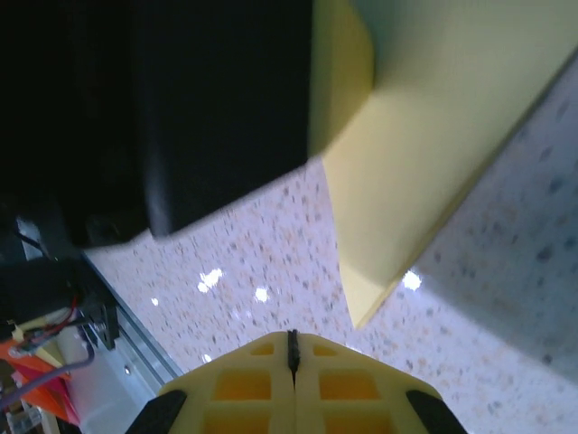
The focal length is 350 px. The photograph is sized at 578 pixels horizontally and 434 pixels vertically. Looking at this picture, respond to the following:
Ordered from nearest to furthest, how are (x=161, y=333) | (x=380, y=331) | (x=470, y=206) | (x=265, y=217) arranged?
(x=470, y=206) < (x=380, y=331) < (x=265, y=217) < (x=161, y=333)

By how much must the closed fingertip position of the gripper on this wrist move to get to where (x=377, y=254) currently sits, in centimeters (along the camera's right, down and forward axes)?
(2.7, -2.4, 2.1)

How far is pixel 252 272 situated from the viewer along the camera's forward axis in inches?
6.51

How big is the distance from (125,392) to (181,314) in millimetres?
218

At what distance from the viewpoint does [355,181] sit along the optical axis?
113mm

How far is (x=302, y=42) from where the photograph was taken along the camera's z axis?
0.07 meters

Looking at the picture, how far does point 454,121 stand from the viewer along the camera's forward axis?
0.289 feet

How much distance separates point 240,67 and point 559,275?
8.4 centimetres

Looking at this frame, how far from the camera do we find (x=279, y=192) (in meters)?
0.14

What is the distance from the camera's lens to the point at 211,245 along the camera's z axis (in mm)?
183

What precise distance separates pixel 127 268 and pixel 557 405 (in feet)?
0.91

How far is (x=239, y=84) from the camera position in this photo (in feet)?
0.21

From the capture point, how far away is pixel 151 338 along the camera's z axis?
287mm

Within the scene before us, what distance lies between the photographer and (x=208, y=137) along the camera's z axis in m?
0.06

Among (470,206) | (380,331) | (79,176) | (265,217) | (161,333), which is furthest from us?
(161,333)

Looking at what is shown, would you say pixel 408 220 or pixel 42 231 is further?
pixel 408 220

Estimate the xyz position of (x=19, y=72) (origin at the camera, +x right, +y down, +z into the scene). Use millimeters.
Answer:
(-41, -22, 53)

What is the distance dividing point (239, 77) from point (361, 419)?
2.45 inches

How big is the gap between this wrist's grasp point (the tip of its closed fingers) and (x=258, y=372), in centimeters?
2.4

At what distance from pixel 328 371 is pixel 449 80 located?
7.4 cm

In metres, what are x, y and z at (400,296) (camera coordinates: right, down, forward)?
(0.035, 0.024, 0.112)

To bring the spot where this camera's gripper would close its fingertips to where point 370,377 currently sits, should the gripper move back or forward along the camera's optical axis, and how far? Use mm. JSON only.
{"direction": "back", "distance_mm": 25}

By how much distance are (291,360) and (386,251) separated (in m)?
0.05

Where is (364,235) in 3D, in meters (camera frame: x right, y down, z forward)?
(0.024, 0.005, 0.116)

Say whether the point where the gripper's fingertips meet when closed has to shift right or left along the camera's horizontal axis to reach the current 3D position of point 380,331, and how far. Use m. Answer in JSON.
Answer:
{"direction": "right", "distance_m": 0.030}

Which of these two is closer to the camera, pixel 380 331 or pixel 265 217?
pixel 380 331

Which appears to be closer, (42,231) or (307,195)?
(42,231)
